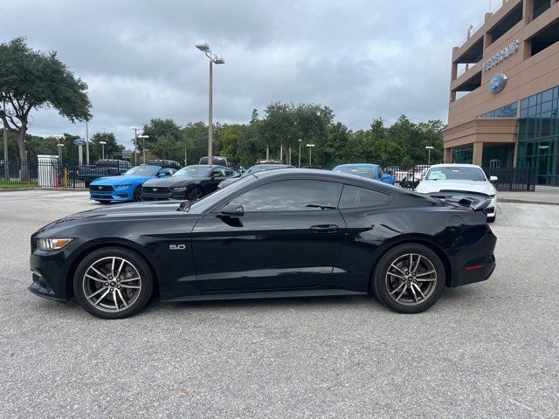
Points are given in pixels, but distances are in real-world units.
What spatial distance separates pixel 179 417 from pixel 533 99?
3729cm

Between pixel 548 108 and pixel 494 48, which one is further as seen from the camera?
pixel 494 48

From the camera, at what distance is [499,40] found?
127ft

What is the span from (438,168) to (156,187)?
8531mm

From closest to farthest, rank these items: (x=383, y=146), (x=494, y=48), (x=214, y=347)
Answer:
1. (x=214, y=347)
2. (x=494, y=48)
3. (x=383, y=146)

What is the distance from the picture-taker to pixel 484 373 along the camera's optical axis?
2994 millimetres

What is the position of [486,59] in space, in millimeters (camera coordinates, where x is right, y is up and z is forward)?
(20464, 14777, 40844)

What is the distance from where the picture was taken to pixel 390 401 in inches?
104

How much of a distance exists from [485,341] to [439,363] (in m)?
0.67

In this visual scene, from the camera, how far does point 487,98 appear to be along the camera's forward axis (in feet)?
133

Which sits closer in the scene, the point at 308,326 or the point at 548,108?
the point at 308,326

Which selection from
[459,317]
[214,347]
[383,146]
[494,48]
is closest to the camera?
[214,347]

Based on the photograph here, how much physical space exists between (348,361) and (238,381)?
857mm

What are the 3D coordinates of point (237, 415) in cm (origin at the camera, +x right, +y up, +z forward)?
(-26, -124, 249)

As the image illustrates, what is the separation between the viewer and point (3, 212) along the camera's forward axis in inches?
477

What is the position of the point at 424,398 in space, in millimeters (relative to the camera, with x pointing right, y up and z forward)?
(936, -1225, 2682)

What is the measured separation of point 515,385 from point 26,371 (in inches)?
135

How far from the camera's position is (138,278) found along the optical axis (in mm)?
3877

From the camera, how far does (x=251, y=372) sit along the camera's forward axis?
298 centimetres

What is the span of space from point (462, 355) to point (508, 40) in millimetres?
41636

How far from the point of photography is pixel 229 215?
3955 millimetres

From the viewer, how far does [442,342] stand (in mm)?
3498
